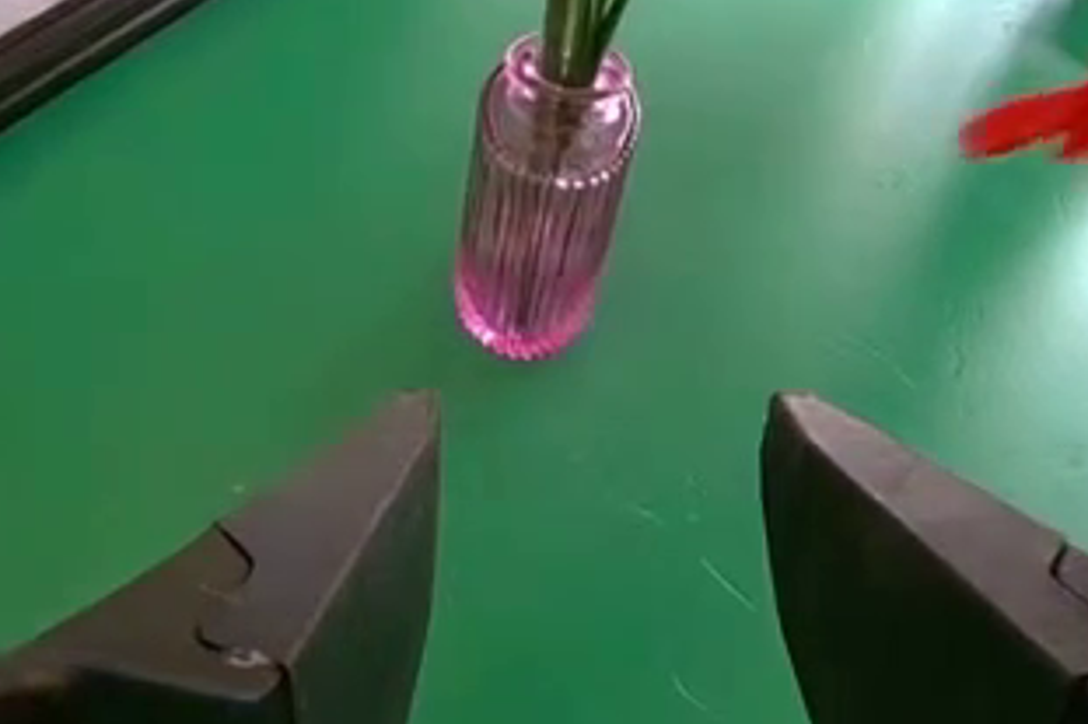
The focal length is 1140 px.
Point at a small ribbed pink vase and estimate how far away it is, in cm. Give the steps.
Pixel: (557, 134)
Edges: (470, 183), (613, 219)
Size in the image = √((613 − 470)² + (219 − 183)²) = 147 px
Real size ≈ 4.0 cm
Distance from the camera = focal length × real size ÷ size in the image = 1140 × 4.0 ÷ 147 = 31.0 cm
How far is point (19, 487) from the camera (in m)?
0.28
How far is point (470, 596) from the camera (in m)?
0.27
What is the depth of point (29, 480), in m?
0.28
